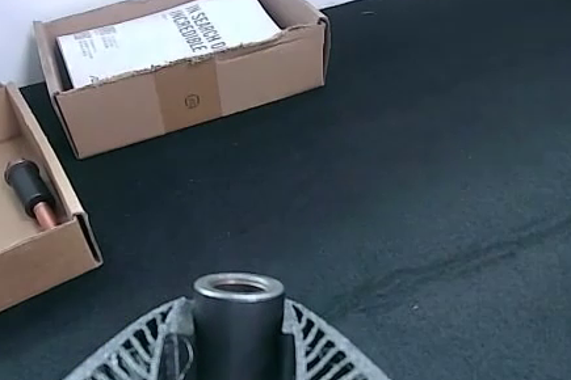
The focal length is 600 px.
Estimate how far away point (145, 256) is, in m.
0.345
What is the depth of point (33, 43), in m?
0.458
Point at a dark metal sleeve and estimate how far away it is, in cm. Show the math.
Position in the image: (238, 307)
Edge pixels: (196, 367), (280, 369)
Apparent size = sqrt((280 - 196)**2 + (369 - 367)**2) = 84 px
True size ~ 1.8 cm
Depth = focal length * true size / apparent size = 600 * 1.8 / 84 = 12.9 cm
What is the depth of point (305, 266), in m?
0.327
